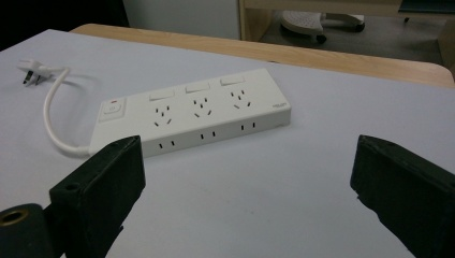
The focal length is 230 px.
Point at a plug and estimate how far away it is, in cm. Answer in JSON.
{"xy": [37, 71], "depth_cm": 37.1}
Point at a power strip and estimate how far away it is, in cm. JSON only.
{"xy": [185, 115], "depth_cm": 25.3}
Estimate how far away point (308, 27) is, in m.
1.628
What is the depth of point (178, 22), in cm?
162.8
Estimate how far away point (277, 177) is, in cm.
21.5
